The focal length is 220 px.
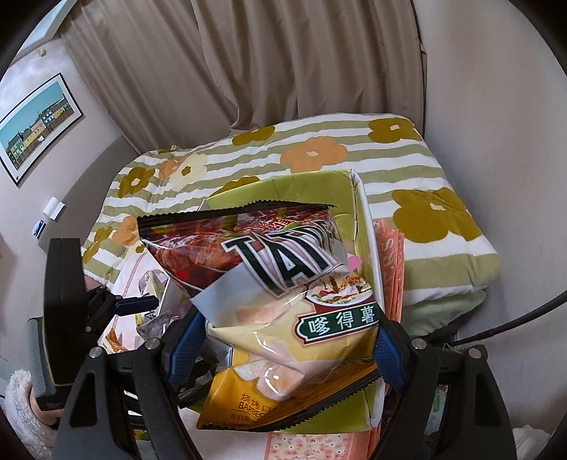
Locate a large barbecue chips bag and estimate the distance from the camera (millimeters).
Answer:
(284, 276), 94 millimeters

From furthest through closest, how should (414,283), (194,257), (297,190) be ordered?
(414,283) → (297,190) → (194,257)

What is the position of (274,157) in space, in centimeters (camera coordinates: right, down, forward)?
(-4.3, -37.8, 93.1)

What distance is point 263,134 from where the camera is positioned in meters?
1.080

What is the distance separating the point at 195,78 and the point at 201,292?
59.03 inches

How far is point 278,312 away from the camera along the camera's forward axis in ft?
0.301

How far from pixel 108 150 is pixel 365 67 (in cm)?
185.0

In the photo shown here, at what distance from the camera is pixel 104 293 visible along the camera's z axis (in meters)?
0.146

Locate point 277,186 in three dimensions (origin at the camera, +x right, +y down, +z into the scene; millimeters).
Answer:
(-10, -86, 334)

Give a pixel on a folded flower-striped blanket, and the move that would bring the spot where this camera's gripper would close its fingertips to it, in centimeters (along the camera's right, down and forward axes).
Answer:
[408, 170], offset (43.1, -28.4, 51.0)

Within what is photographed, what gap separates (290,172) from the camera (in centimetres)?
83.4

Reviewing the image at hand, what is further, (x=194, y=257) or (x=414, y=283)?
(x=414, y=283)

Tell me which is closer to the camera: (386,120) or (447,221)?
(447,221)

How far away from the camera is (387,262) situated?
0.290 metres

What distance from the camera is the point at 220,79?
3.024 feet

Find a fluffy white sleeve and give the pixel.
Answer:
[21, 407]

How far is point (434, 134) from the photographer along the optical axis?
85.3cm

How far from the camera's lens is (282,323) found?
0.088m

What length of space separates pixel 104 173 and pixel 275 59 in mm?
1387

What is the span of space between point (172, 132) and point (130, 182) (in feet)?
1.843
